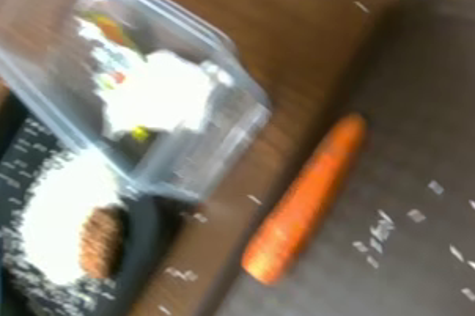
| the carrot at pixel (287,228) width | 3 centimetres. |
